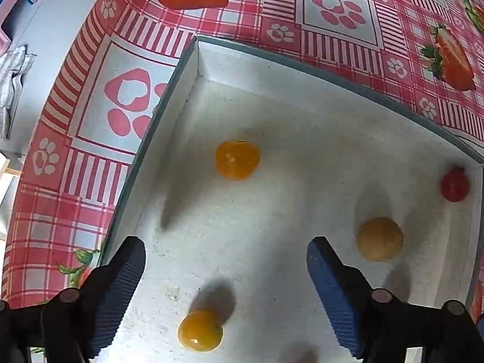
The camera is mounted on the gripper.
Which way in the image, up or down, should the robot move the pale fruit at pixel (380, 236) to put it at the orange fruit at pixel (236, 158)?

Up

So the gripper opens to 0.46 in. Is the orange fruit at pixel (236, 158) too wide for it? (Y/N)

Y

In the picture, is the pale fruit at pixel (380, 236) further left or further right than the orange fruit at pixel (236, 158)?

Right

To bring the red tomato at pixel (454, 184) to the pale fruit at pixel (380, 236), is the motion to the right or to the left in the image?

Left

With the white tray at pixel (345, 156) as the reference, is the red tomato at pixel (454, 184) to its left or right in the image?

Right

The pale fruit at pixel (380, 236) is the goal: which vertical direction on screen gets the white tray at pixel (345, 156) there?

Down

